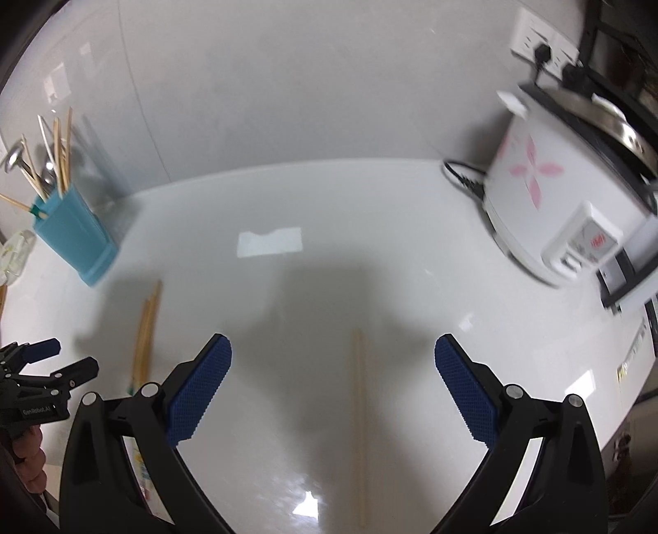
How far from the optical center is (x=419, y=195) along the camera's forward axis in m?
0.341

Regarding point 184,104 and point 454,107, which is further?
point 454,107

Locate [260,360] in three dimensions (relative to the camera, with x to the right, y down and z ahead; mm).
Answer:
(-68, 85, 213)

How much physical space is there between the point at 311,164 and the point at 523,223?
1.011 feet

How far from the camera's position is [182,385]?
68mm

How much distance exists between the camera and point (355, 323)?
238 mm

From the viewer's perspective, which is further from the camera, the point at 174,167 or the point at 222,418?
the point at 174,167

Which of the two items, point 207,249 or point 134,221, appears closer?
point 207,249

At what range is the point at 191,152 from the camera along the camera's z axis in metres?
0.305

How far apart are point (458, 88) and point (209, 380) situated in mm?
427

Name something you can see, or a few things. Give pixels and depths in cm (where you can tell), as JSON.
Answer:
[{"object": "single chopstick", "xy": [359, 427], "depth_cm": 18.4}, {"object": "rice cooker", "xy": [555, 206]}]

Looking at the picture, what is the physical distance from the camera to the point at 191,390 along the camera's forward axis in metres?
0.071

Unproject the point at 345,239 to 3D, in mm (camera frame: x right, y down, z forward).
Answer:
(12, -32, 292)

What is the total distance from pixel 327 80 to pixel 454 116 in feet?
0.670

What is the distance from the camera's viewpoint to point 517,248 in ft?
0.839

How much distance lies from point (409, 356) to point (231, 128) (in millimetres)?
357

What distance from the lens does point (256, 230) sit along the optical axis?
29.4cm

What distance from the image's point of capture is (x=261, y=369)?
209mm
